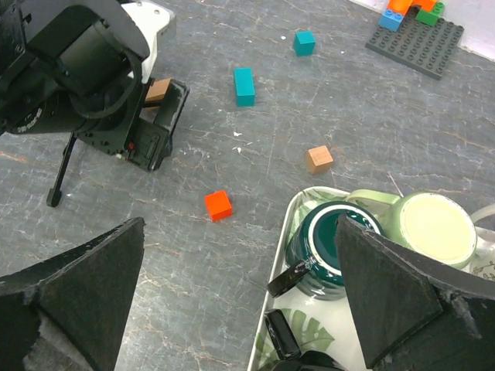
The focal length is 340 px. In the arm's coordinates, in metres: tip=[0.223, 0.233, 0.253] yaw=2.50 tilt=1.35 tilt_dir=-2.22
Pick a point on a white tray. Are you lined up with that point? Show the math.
White tray: at (320, 321)
Where the gripper would land, going straight down: (233, 300)
Gap right in the picture ≈ 0.094 m
Gap up in the picture ≈ -0.022 m
Picture right, in the arm's axes = (cos(yaw), sin(yaw)) = (cos(2.50), sin(2.50)) = (-0.801, 0.598)
Picture up, in the arm's axes = (-sin(yaw), cos(yaw)) = (-0.598, -0.801)
Move = gap right * picture right + gap up * picture up = 0.094 * (-0.801, 0.598) + (-0.022) * (-0.598, -0.801) = (-0.062, 0.074) m
Goal = tip + move = (0.223, 0.233) + (-0.062, 0.074) = (0.161, 0.307) m
Length of the move = sqrt((-0.062)^2 + 0.074^2) = 0.097 m
Lined up (within 0.02 m)? 0.097 >= 0.02, so no
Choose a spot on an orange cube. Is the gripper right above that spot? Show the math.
Orange cube: at (218, 204)
Where the gripper would land, going straight down: (233, 300)
Gap right in the picture ≈ -0.019 m
Gap up in the picture ≈ 0.103 m
Picture right, in the arm's axes = (cos(yaw), sin(yaw)) = (cos(2.50), sin(2.50)) = (-0.801, 0.598)
Picture up, in the arm's axes = (-sin(yaw), cos(yaw)) = (-0.598, -0.801)
Move = gap right * picture right + gap up * picture up = -0.019 * (-0.801, 0.598) + 0.103 * (-0.598, -0.801) = (-0.046, -0.094) m
Goal = tip + move = (0.223, 0.233) + (-0.046, -0.094) = (0.177, 0.139) m
Length of the move = sqrt((-0.046)^2 + (-0.094)^2) = 0.105 m
Lined up (within 0.02 m)? 0.105 >= 0.02, so no
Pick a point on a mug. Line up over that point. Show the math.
Mug: at (428, 224)
Where the gripper would land, going straight down: (233, 300)
Gap right in the picture ≈ 0.182 m
Gap up in the picture ≈ 0.056 m
Picture right, in the arm's axes = (cos(yaw), sin(yaw)) = (cos(2.50), sin(2.50)) = (-0.801, 0.598)
Picture up, in the arm's axes = (-sin(yaw), cos(yaw)) = (-0.598, -0.801)
Move = gap right * picture right + gap up * picture up = 0.182 * (-0.801, 0.598) + 0.056 * (-0.598, -0.801) = (-0.179, 0.064) m
Goal = tip + move = (0.223, 0.233) + (-0.179, 0.064) = (0.044, 0.297) m
Length of the move = sqrt((-0.179)^2 + 0.064^2) = 0.190 m
Lined up before the move (within 0.02 m)? 0.190 >= 0.02, so no
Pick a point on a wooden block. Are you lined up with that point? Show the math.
Wooden block: at (318, 154)
Where the gripper would land, going straight down: (233, 300)
Gap right in the picture ≈ 0.105 m
Gap up in the picture ≈ 0.172 m
Picture right, in the arm's axes = (cos(yaw), sin(yaw)) = (cos(2.50), sin(2.50)) = (-0.801, 0.598)
Picture up, in the arm's axes = (-sin(yaw), cos(yaw)) = (-0.598, -0.801)
Move = gap right * picture right + gap up * picture up = 0.105 * (-0.801, 0.598) + 0.172 * (-0.598, -0.801) = (-0.187, -0.075) m
Goal = tip + move = (0.223, 0.233) + (-0.187, -0.075) = (0.036, 0.158) m
Length of the move = sqrt((-0.187)^2 + (-0.075)^2) = 0.201 m
Lined up (within 0.02 m)? 0.201 >= 0.02, so no
